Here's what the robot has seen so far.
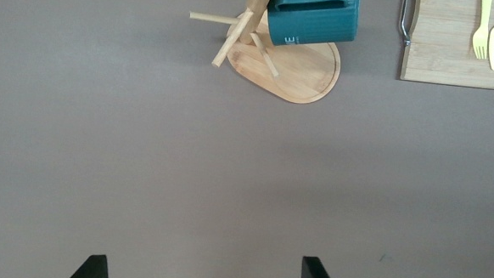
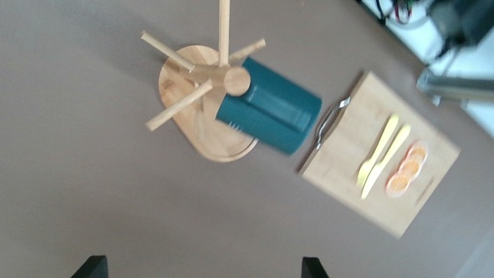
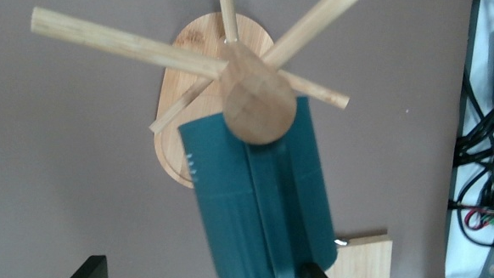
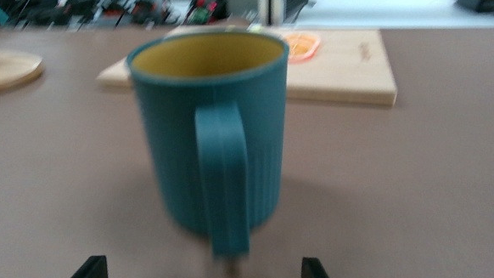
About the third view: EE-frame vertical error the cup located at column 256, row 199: 4.3 cm up
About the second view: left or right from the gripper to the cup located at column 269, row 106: Right
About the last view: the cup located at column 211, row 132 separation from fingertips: 7.9 cm
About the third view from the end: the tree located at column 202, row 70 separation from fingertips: 25.6 cm
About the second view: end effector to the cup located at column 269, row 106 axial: 16.4 cm
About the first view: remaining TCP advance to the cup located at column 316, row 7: 20.3 cm
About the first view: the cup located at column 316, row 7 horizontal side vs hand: Right
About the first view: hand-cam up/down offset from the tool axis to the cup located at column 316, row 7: 19.9 cm up
